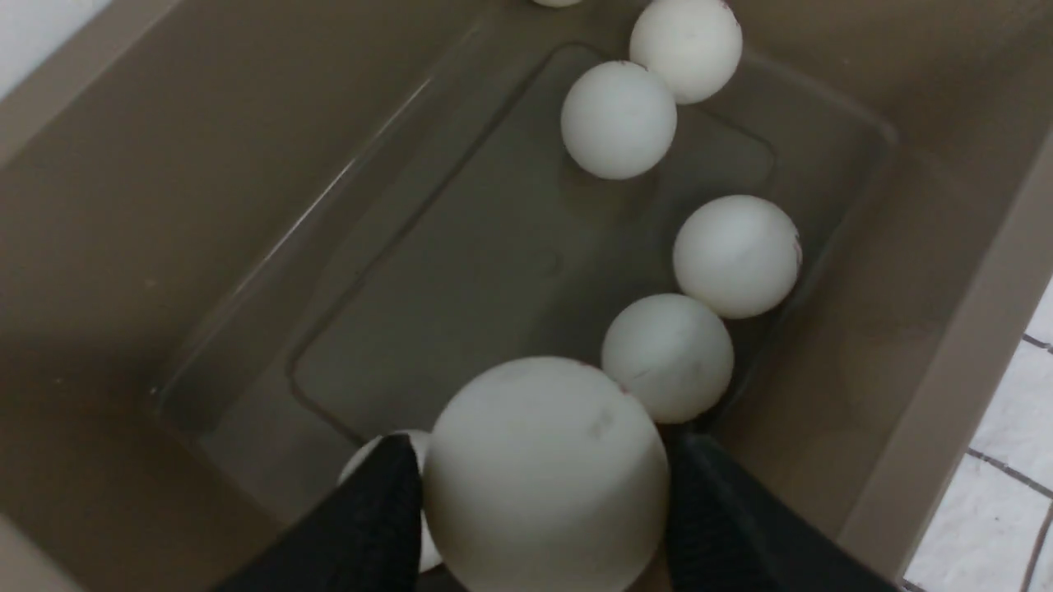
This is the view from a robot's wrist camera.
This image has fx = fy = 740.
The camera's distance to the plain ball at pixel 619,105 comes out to twenty-seven centimetres.
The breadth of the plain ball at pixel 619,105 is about four centimetres.
